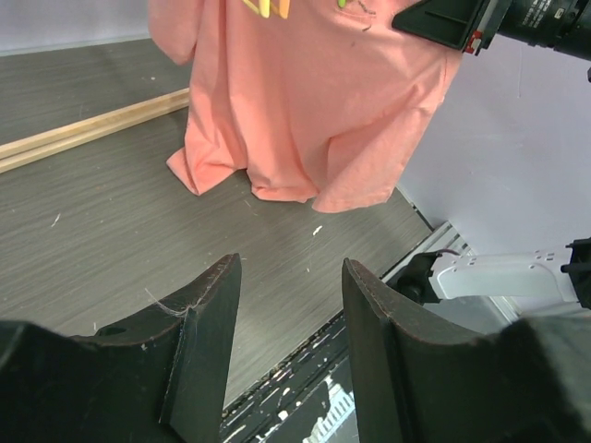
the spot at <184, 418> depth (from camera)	76 millimeters.
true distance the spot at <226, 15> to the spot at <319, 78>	162 millimeters.
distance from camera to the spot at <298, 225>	721 millimeters.
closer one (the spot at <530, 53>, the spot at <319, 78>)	The spot at <319, 78>.
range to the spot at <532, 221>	768 millimeters.
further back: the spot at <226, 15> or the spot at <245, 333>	The spot at <245, 333>.
